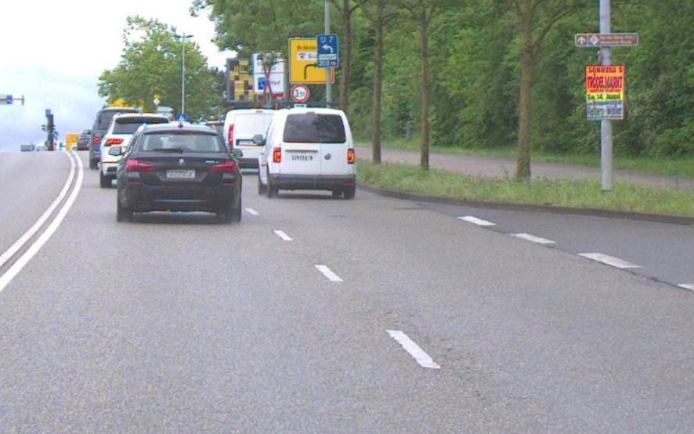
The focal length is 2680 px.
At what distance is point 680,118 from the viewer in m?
66.8

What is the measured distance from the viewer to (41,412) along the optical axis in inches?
536

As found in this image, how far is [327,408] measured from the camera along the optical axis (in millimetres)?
14055

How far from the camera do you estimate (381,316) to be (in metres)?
20.2

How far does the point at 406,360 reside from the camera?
16.9 metres

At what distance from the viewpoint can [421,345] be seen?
18.0m

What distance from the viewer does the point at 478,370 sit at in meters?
16.3

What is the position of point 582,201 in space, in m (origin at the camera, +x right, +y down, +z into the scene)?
(3.76, -0.24, 43.22)

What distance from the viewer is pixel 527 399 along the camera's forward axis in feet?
48.7

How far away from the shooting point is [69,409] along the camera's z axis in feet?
45.1
